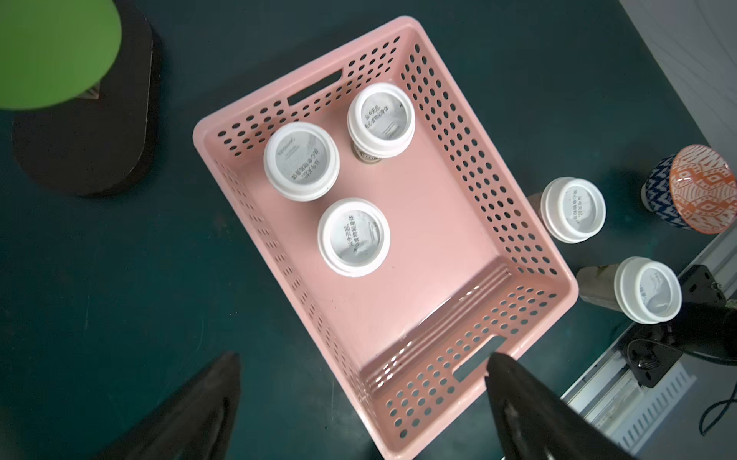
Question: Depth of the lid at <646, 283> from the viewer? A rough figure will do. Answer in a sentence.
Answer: The depth of the lid at <646, 283> is 30 cm.

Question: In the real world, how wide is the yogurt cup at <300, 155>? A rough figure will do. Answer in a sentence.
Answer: From the image, the width of the yogurt cup at <300, 155> is estimated at 7 cm.

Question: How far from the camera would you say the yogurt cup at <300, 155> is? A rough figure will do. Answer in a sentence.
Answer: Relative to the camera, the yogurt cup at <300, 155> sits at a depth of 24 cm.

